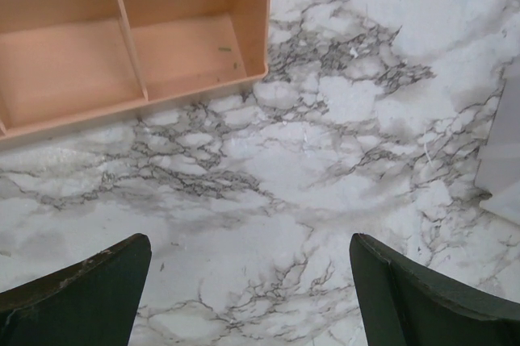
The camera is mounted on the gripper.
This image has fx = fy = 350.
The side-to-side move that centers the gripper on the orange slotted organizer at [68, 73] is 12 cm to the left.
Moving straight along its axis, the tool tip reaches the level of the orange slotted organizer at [68, 73] after 13 cm.
